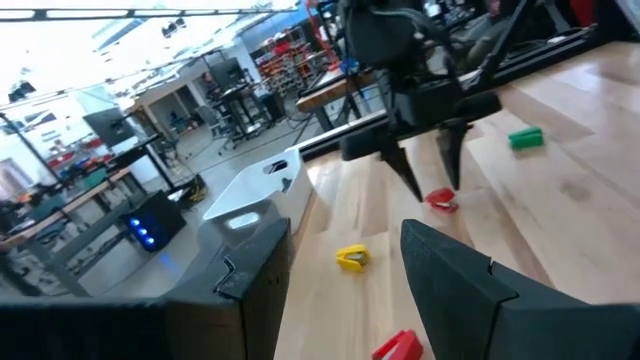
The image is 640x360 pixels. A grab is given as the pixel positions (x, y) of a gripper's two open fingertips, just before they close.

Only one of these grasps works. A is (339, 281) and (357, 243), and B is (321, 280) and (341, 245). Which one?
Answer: A

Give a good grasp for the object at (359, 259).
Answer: [[342, 278], [368, 243]]

